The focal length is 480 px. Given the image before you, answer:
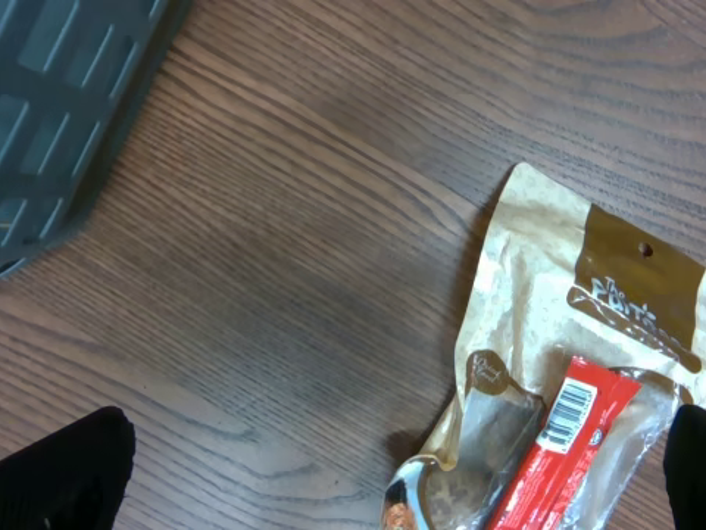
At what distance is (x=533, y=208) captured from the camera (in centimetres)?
22.8

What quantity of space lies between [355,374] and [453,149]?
0.128 metres

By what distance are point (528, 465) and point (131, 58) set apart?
0.241m

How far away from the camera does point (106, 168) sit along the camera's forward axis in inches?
9.69

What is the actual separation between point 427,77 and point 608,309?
0.462ft

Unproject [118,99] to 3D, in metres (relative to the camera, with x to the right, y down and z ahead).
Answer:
(-0.100, -0.071, 0.210)

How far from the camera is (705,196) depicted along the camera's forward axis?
229 mm

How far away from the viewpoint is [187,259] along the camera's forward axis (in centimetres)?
25.7

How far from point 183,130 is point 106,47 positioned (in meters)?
0.070

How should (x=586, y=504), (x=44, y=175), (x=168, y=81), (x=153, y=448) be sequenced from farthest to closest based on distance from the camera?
1. (x=153, y=448)
2. (x=168, y=81)
3. (x=586, y=504)
4. (x=44, y=175)

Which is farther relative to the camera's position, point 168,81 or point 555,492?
point 168,81

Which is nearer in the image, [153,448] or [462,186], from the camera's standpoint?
[462,186]

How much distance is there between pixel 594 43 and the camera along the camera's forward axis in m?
0.228

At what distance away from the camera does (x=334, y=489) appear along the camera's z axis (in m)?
0.262

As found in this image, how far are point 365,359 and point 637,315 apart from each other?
5.25 inches

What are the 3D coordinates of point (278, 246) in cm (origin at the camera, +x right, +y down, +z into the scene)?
(-3.8, -1.0, 25.2)

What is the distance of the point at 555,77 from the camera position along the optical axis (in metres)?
0.231

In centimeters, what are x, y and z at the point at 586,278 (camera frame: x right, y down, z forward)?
(10.5, 0.6, 20.7)

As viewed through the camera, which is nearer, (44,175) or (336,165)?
(44,175)

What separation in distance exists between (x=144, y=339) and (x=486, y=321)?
180 mm

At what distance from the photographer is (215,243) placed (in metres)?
0.255

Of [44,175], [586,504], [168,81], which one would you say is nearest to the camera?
[44,175]

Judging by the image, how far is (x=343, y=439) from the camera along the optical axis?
0.258 meters
